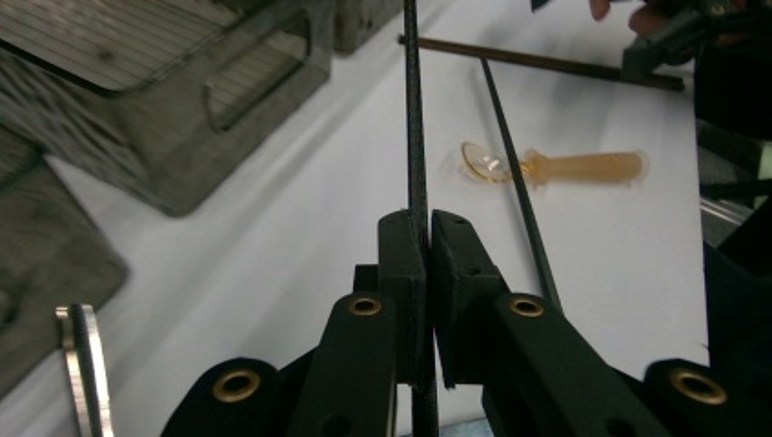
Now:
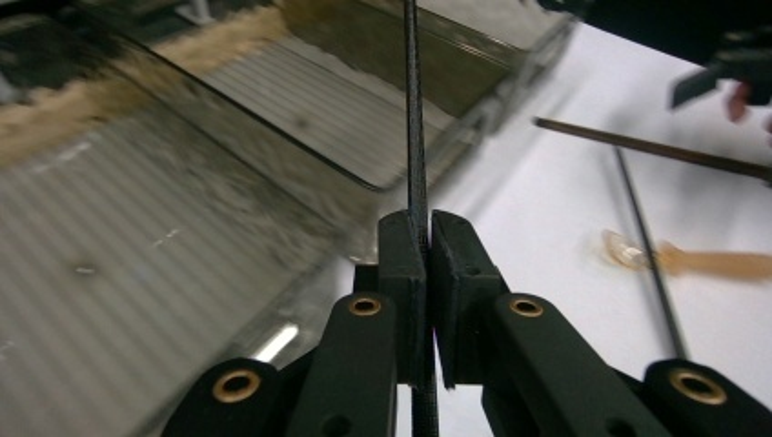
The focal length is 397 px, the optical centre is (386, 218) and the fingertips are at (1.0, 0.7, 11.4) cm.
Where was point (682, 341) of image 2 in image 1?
[546, 252]
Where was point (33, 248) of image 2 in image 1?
out of view
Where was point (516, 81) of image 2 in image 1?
out of view
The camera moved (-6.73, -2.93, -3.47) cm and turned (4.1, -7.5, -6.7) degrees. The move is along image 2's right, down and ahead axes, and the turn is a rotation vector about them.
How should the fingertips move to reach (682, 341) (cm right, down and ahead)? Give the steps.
Same point in image 1: (546, 252)
Lens distortion: small
Corrected for the turn = (546, 252) rotated by (-4.1, 7.5, 6.7) degrees = (605, 307)
Parallax in x = 605 - 682 = -77 px
Pixels from centre = 605 - 386 = 219 px
Depth = (focal length * move right - pixels from centre * move ahead) / parallax = (397 * (-6.73) - 219 * (-3.47)) / (-77) = (-2671.81 - (-759.93)) / (-77) = -1911.88 / (-77) = 24.8 cm
Right of the camera: about 18.8 cm
Down from the camera: about 7.8 cm
Offset = (right, down, depth) - fingertips = (18.8, 7.8, 24.8) - (1.0, 0.7, 11.4) = (17.8, 7.1, 13.4) cm
Between the fingers? no
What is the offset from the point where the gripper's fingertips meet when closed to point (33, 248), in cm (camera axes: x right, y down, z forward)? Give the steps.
Same point in image 1: out of view, so can't triangulate
Estimated depth: about 23.0 cm
Right of the camera: about -20.7 cm
Down from the camera: about 1.8 cm
Offset = (right, down, depth) - fingertips = (-20.7, 1.8, 23.0) - (1.0, 0.7, 11.4) = (-21.7, 1.1, 11.6) cm
Between the fingers? no
